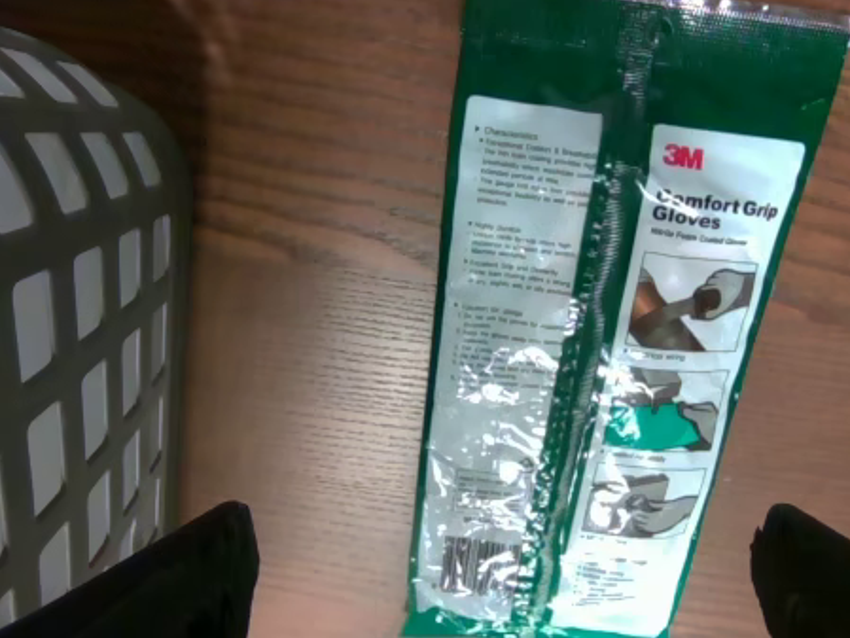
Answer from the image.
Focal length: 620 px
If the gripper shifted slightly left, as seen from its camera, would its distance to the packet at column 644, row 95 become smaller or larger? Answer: larger
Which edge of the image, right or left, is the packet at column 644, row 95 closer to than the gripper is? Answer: right
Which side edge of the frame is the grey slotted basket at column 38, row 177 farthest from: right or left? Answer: right
